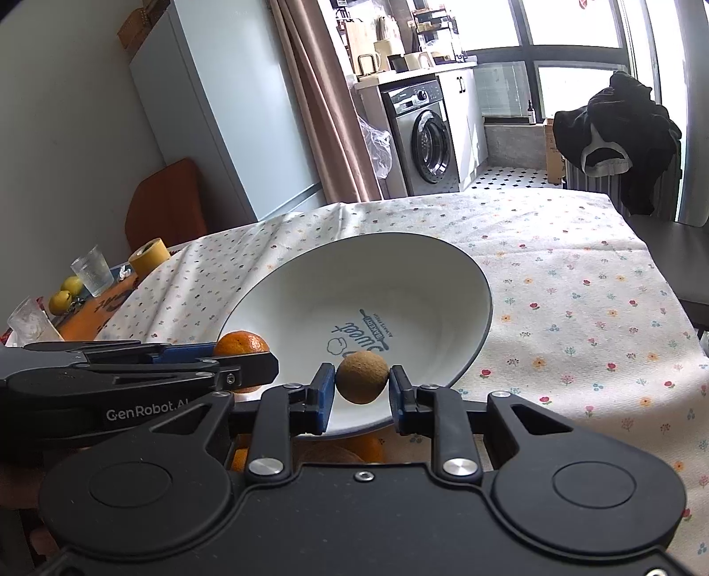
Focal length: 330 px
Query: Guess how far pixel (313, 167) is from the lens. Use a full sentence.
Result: The distance between the lens and pixel (313, 167) is 119.5cm.
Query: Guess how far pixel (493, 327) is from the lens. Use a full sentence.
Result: The distance between the lens and pixel (493, 327) is 23.1cm.
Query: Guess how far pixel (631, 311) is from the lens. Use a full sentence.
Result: The distance between the lens and pixel (631, 311) is 19.4cm.
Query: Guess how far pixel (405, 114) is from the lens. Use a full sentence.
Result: The distance between the lens and pixel (405, 114) is 151.7cm.
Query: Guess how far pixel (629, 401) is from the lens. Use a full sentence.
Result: The distance between the lens and pixel (629, 401) is 14.0cm.
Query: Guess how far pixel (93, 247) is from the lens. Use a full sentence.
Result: The distance between the lens and pixel (93, 247) is 101.1cm.
